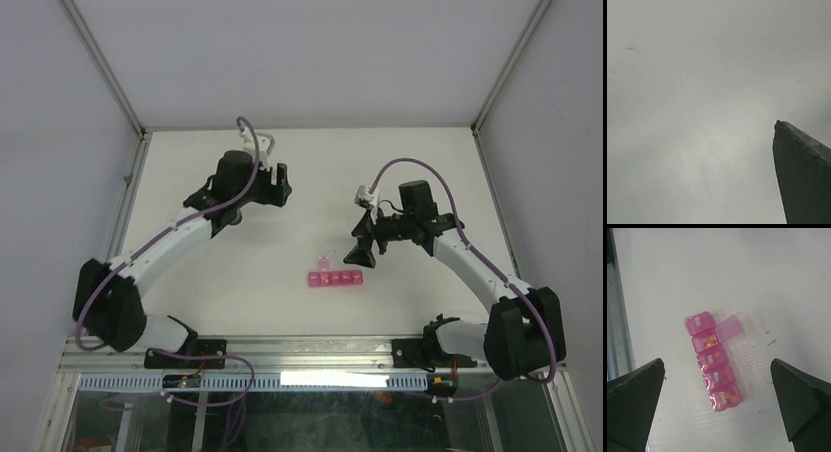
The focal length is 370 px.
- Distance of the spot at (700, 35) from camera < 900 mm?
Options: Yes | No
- Yes
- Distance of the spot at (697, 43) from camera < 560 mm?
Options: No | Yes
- Yes
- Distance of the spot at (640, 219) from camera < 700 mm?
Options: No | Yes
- Yes
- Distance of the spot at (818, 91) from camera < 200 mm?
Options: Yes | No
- No
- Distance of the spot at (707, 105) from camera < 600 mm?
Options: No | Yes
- Yes
